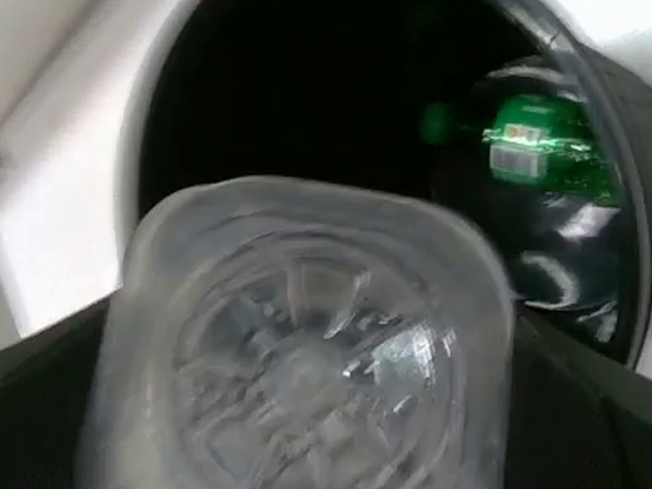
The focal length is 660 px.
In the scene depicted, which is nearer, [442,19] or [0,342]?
[442,19]

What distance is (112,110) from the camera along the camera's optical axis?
73.7cm

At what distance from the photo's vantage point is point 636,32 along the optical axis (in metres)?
0.404

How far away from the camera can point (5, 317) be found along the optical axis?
1030mm

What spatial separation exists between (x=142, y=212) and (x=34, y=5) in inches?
18.97

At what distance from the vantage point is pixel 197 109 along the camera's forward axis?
1.043ft

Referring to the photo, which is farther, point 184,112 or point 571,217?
point 571,217

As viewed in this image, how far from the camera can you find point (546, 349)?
0.356ft

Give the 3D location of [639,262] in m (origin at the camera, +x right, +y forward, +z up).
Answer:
(0.089, 0.183, -0.005)

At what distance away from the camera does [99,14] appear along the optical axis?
720 mm

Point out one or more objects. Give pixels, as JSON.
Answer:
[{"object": "green bottle", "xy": [524, 141]}]

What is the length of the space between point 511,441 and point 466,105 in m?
0.336

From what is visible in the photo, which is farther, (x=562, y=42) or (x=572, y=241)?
(x=572, y=241)

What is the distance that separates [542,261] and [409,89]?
146 mm

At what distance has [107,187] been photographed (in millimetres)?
770

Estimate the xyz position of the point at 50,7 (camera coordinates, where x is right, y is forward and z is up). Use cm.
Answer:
(-29.4, 69.5, 25.4)

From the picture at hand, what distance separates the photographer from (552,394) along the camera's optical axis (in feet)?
0.339

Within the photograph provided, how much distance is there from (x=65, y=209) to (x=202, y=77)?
593mm
